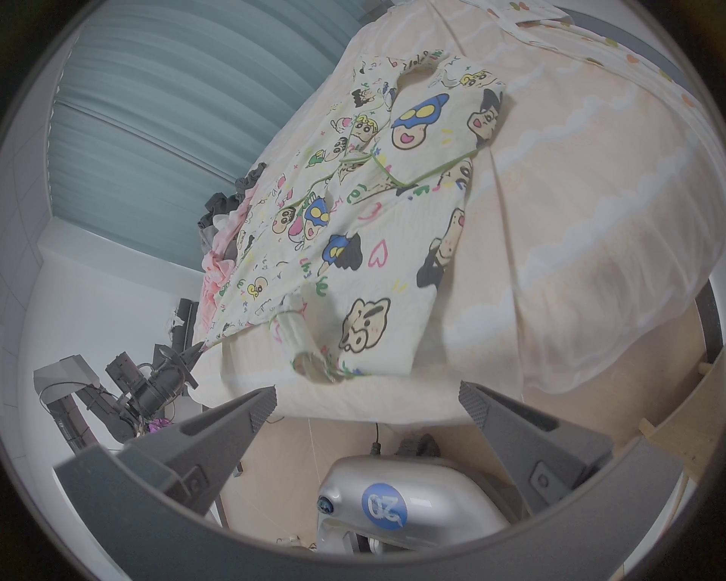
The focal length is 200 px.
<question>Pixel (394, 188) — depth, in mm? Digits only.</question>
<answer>139</answer>
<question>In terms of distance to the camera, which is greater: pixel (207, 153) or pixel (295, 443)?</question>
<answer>pixel (207, 153)</answer>
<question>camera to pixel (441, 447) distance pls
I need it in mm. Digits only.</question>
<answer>406</answer>
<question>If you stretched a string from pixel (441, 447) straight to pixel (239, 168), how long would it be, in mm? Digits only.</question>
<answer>2118</answer>
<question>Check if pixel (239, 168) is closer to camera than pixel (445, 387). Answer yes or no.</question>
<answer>no</answer>
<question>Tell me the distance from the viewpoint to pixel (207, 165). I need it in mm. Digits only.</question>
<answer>1189</answer>
